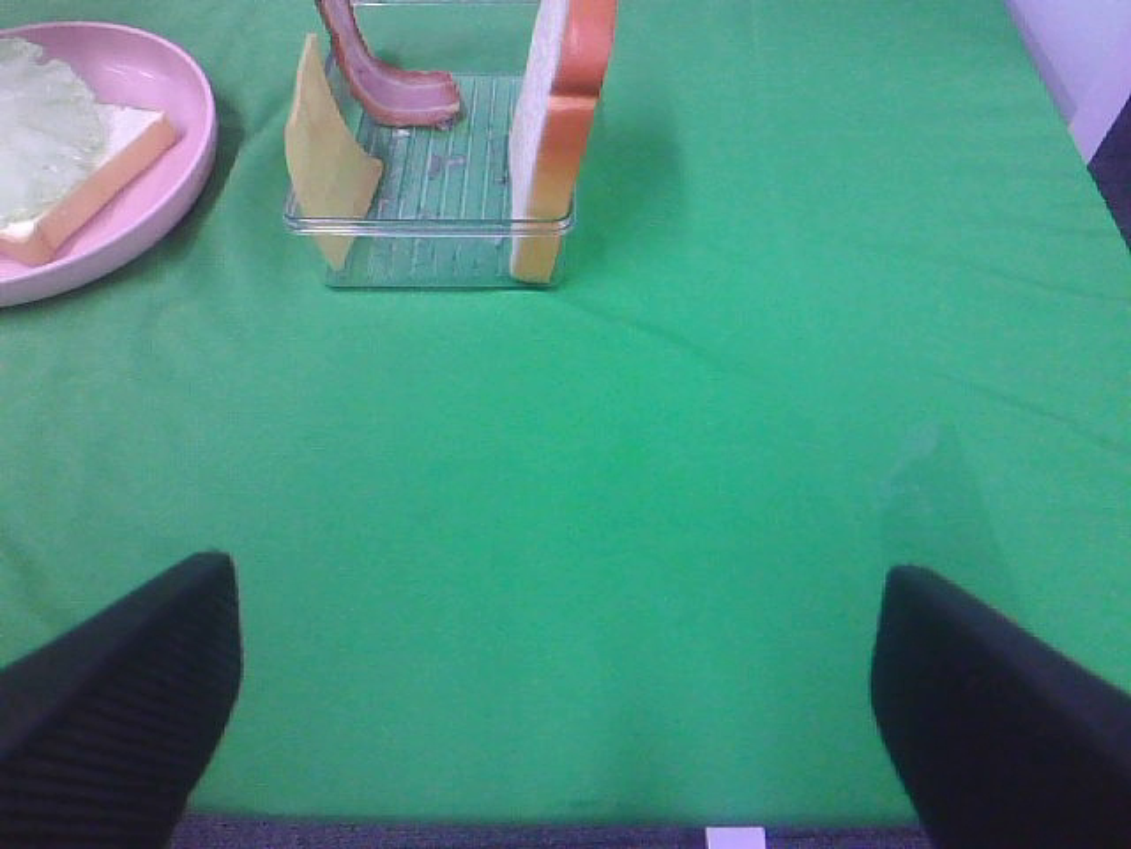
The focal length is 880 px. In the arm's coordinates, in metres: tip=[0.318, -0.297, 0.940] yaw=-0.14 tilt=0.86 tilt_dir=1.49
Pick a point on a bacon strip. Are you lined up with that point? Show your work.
Bacon strip: pixel (398, 98)
Spot straight below the gripper: (589, 775)
Gap right in the picture ≈ -0.104 m
Gap up in the picture ≈ 0.358 m
Picture right, in the arm's axes = (cos(yaw), sin(yaw)) = (cos(-0.14), sin(-0.14)) = (0.990, -0.140)
Picture up, in the arm's axes = (-sin(yaw), cos(yaw)) = (0.140, 0.990)
Move = gap right × picture right + gap up × picture up = -0.104 × (0.990, -0.140) + 0.358 × (0.140, 0.990) = (-0.053, 0.369) m
New position = tip + move = (0.318, -0.297) + (-0.053, 0.369) = (0.265, 0.072) m
Distance to move = √((-0.053)² + 0.369²) = 0.373 m
Lined up (within 0.02 m)? 0.373 ≥ 0.02, so no
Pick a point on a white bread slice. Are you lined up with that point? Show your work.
White bread slice: pixel (571, 45)
Spot straight below the gripper: (589, 775)
Gap right in the picture ≈ -0.002 m
Gap up in the picture ≈ 0.250 m
Picture right, in the arm's axes = (cos(yaw), sin(yaw)) = (cos(-0.14), sin(-0.14)) = (0.990, -0.140)
Picture up, in the arm's axes = (-sin(yaw), cos(yaw)) = (0.140, 0.990)
Move = gap right × picture right + gap up × picture up = -0.002 × (0.990, -0.140) + 0.250 × (0.140, 0.990) = (0.033, 0.248) m
New position = tip + move = (0.318, -0.297) + (0.033, 0.248) = (0.351, -0.049) m
Distance to move = √(0.033² + 0.248²) = 0.250 m
Lined up (within 0.02 m)? 0.250 ≥ 0.02, so no
